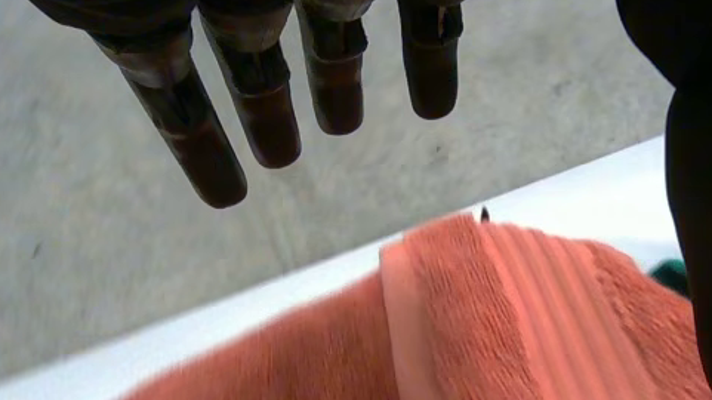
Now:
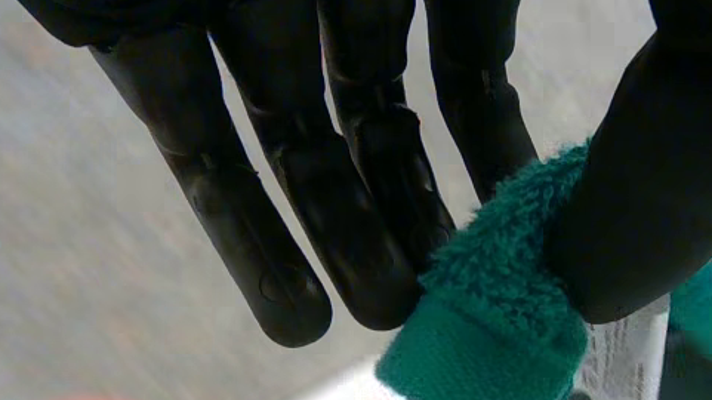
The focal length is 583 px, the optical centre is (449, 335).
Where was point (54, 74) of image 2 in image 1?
out of view
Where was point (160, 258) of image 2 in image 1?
out of view
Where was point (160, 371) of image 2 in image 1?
out of view
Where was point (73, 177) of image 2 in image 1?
out of view
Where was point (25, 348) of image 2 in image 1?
out of view
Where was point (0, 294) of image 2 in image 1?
out of view
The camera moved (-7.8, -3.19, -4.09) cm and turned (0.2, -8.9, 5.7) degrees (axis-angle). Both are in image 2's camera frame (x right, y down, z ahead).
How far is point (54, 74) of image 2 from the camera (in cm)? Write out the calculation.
In image 1: out of view, so can't triangulate
Depth ≈ 49.9 cm
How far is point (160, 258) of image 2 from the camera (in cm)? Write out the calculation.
In image 1: out of view, so can't triangulate
Depth ≈ 55.7 cm
